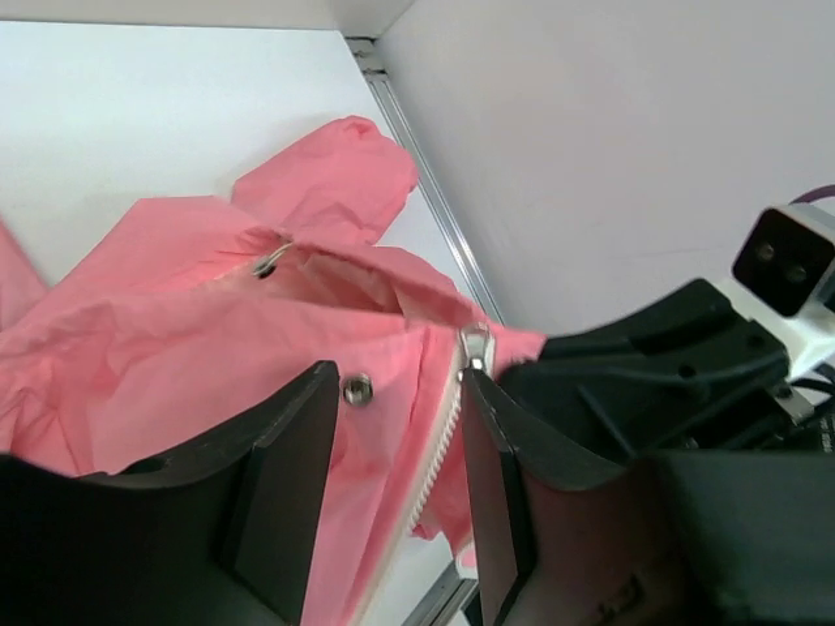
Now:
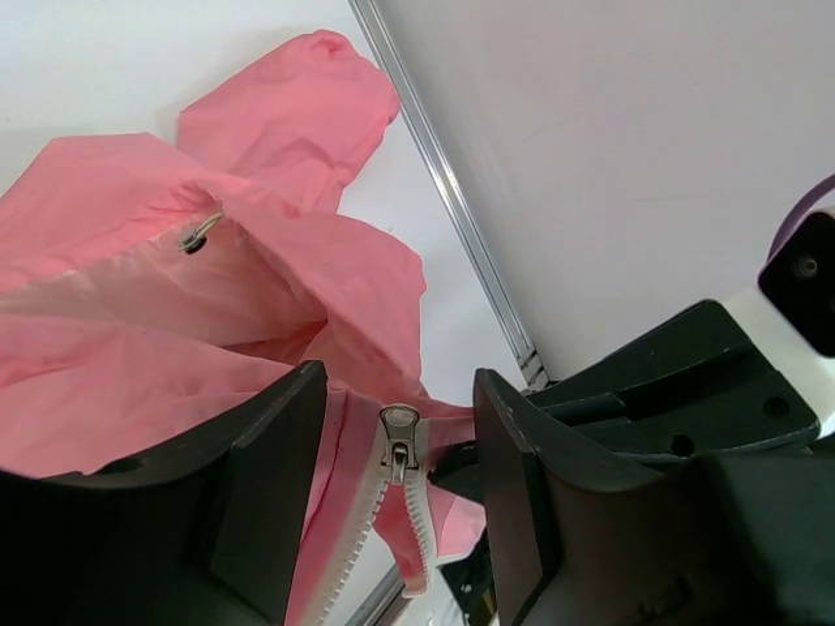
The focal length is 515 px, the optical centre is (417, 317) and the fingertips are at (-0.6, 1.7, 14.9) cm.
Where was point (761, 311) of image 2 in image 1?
[737, 290]
